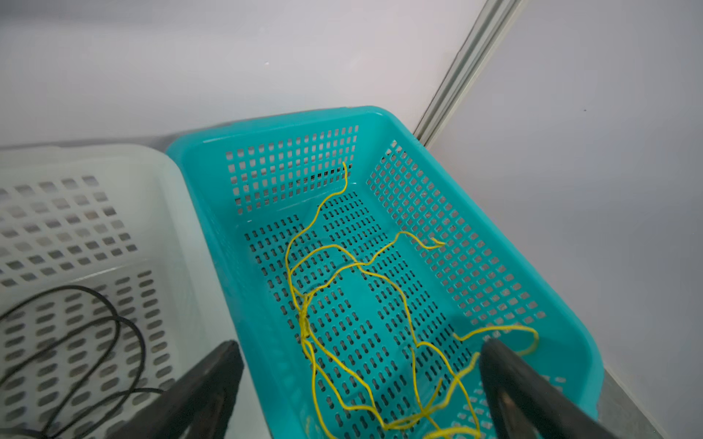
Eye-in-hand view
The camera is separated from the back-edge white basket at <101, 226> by 20.1 centimeters.
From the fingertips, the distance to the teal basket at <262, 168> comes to 22.2 centimeters.
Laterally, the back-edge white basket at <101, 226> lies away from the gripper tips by 20.5 centimeters left.
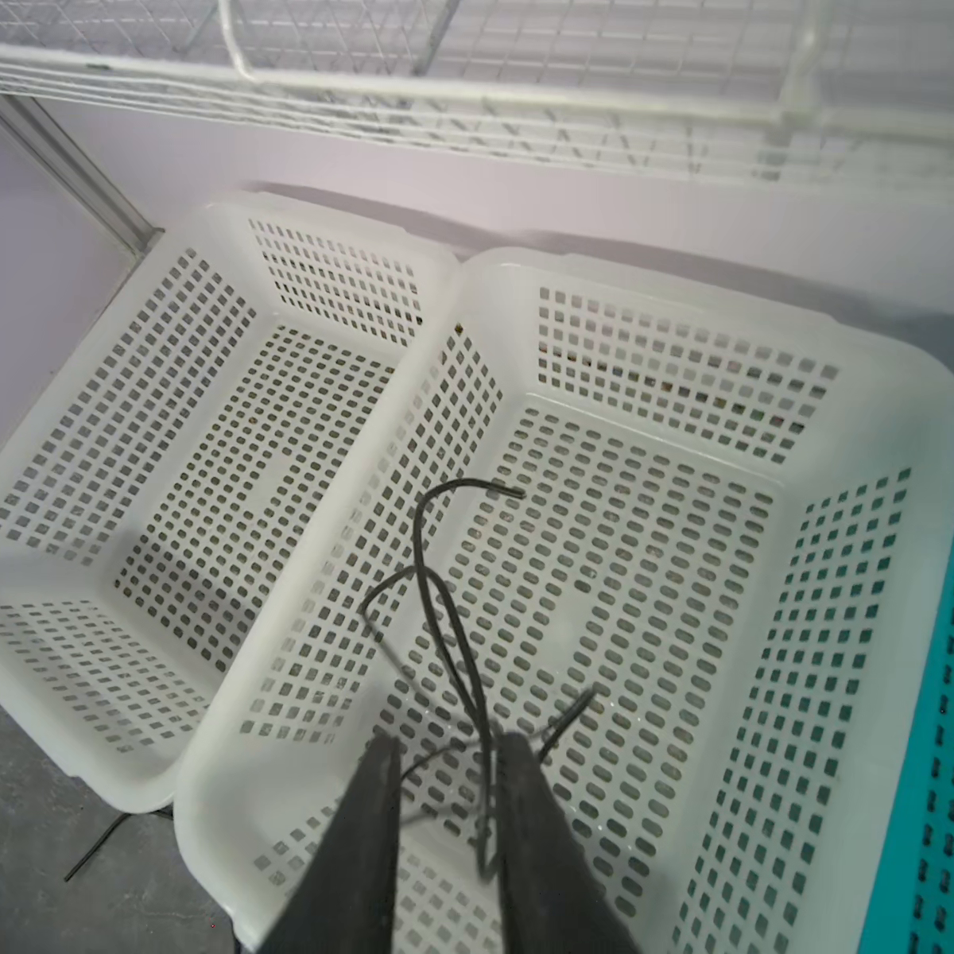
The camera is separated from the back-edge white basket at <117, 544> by 44.3 centimeters.
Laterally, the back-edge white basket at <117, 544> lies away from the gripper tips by 26.9 centimeters left.
